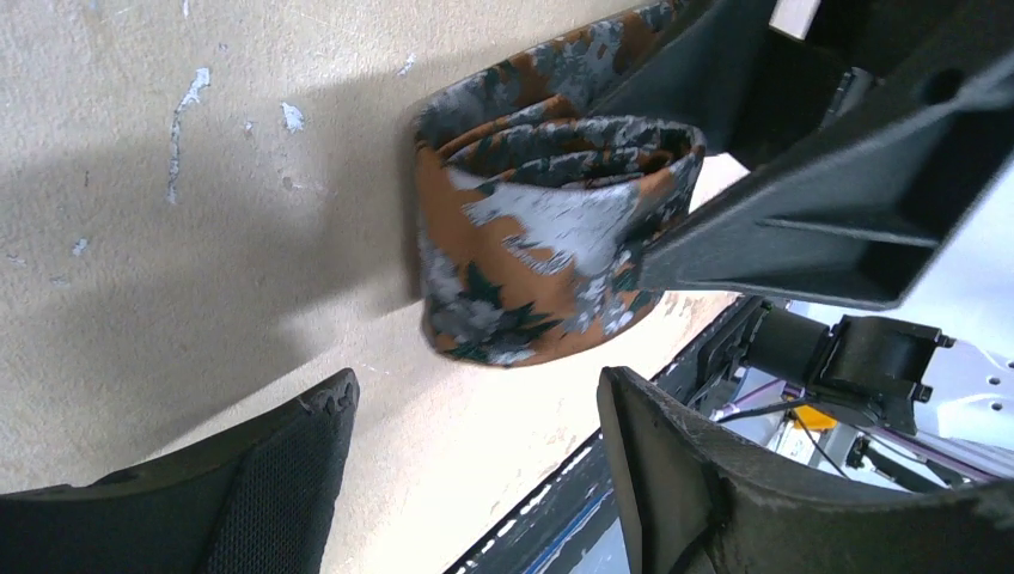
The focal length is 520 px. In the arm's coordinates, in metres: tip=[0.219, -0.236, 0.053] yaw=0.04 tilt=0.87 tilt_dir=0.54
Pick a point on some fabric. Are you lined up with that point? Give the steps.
Fabric: at (515, 220)
Spot straight below the gripper: (438, 349)
Offset right in the picture: about 0.012 m
Offset up in the picture: about 0.045 m
Picture right, in the arm's axes = (cos(yaw), sin(yaw)) = (cos(0.04), sin(0.04)) = (0.999, 0.040)
Picture up, in the arm's axes = (-sin(yaw), cos(yaw)) = (-0.040, 0.999)
Move = offset right * picture right + offset up * picture up = 0.012 * (0.999, 0.040) + 0.045 * (-0.040, 0.999) = (0.010, 0.045) m
Goal = tip + move = (0.219, -0.236) + (0.010, 0.045) = (0.229, -0.191) m
Distance to move = sqrt(0.010^2 + 0.045^2) = 0.046 m
Lined up (within 0.02 m)? 0.046 >= 0.02, so no
